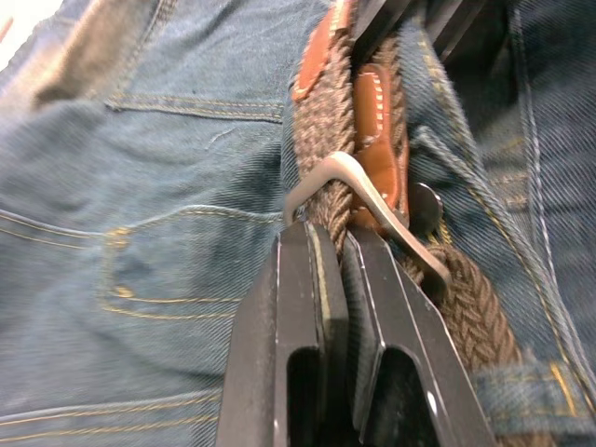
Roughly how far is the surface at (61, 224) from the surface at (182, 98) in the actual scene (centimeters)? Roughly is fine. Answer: It comes to 11 cm.
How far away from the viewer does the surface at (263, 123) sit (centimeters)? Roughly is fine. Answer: 19 cm.
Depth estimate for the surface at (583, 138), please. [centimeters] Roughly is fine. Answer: 11 cm.
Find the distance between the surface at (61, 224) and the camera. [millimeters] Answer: Somewhere near 210 mm.
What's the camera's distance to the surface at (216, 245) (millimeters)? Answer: Approximately 158 mm.
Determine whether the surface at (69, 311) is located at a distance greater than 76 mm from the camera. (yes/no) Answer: Yes
